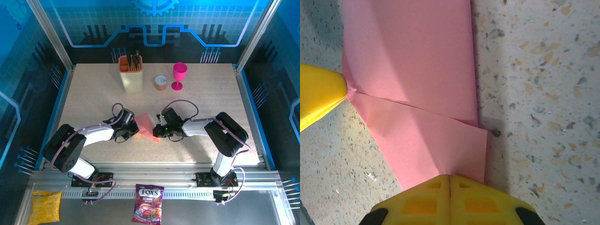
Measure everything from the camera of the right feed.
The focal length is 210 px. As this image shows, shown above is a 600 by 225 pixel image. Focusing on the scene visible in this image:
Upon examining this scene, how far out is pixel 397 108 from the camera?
110 mm

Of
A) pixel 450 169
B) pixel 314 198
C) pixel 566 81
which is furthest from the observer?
pixel 314 198

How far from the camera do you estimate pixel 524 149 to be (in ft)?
0.24

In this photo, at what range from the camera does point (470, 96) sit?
0.08m

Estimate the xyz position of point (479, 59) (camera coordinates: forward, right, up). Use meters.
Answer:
(0.080, 0.012, 0.021)

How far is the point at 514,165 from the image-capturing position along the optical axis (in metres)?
0.08

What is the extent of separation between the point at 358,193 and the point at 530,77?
0.15 meters

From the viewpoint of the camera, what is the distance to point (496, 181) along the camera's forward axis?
82 millimetres

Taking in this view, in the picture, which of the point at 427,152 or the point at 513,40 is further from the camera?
the point at 427,152

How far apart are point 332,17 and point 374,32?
0.197 ft

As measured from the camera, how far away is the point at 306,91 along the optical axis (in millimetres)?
105

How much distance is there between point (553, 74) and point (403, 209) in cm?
6.4

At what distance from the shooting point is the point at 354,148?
15.0 cm

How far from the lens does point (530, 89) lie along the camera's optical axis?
0.229 feet

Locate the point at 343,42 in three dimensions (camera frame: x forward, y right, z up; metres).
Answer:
(0.143, -0.075, 0.049)

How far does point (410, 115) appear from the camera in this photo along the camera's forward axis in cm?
10.5

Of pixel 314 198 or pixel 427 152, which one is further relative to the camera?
pixel 314 198

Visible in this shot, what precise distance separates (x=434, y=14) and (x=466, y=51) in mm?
24

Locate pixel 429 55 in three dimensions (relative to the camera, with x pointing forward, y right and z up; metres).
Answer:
(0.093, -0.009, 0.026)

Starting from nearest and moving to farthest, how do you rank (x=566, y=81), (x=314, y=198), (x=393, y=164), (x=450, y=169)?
(x=566, y=81)
(x=450, y=169)
(x=393, y=164)
(x=314, y=198)

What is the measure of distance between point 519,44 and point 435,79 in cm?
3.8
